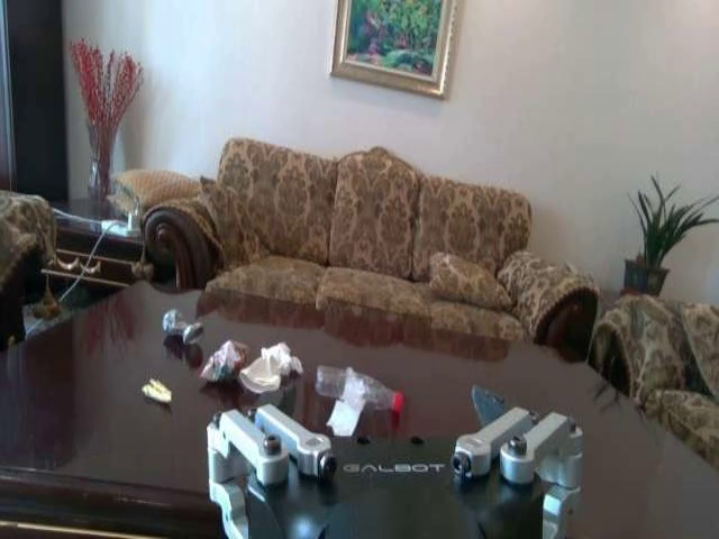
The camera is separated from the silvery wrapper at (223, 365) by 0.856 m.
Side to side, the width of the silvery wrapper at (223, 365) is about 0.070 m.
